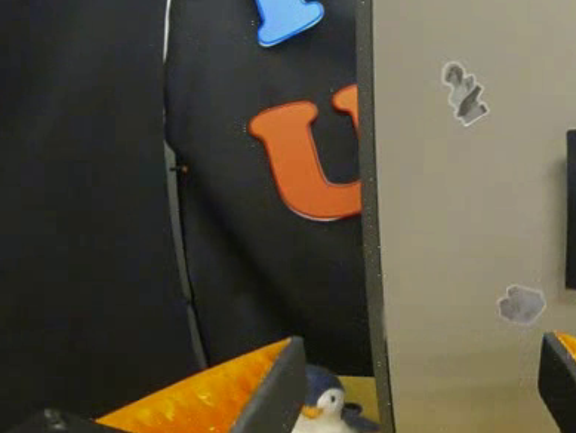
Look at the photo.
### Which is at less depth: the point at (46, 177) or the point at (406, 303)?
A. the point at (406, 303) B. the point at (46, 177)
A

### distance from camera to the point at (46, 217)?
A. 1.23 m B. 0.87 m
B

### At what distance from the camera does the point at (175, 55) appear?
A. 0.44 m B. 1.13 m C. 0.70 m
B

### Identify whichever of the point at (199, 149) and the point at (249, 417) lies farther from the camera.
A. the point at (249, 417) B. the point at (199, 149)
B

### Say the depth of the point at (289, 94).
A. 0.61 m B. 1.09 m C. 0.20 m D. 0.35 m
B

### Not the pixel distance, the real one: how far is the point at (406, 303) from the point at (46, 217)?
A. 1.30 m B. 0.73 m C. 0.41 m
B

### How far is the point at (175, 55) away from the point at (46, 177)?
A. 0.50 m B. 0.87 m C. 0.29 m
A

